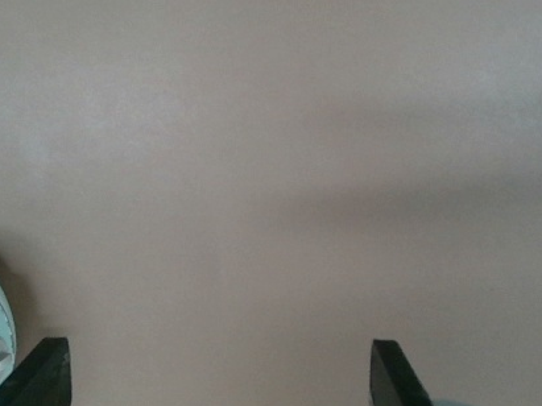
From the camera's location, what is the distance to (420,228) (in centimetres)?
53.5

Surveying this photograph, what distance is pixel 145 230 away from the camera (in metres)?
0.53

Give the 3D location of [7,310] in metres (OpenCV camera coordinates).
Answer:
(-0.260, 0.106, 0.499)

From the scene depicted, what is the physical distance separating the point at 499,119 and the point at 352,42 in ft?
0.55

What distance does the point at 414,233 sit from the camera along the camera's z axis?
0.54 metres

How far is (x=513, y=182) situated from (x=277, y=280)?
262mm

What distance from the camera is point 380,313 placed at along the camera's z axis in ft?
1.80

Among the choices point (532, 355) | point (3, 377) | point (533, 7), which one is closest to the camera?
point (3, 377)

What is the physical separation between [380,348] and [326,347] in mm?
426

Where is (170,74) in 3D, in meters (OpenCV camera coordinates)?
(-0.100, -0.129, 0.501)

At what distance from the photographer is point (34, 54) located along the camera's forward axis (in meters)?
0.49

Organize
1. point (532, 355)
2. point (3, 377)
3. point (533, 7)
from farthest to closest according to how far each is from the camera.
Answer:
point (532, 355)
point (533, 7)
point (3, 377)

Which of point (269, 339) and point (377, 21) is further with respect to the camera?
point (269, 339)

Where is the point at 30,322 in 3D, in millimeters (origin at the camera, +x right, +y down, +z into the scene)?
(-254, 126, 538)

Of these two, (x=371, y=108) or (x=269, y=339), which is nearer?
(x=371, y=108)

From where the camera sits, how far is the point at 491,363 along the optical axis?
561 millimetres

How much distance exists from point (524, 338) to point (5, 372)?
0.52 metres

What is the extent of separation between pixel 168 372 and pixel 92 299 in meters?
0.11

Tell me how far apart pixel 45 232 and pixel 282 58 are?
0.991ft

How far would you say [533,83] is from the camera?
515 millimetres

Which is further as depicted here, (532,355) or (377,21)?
(532,355)

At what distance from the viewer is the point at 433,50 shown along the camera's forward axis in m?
0.51

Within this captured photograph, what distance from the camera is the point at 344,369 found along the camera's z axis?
557 mm
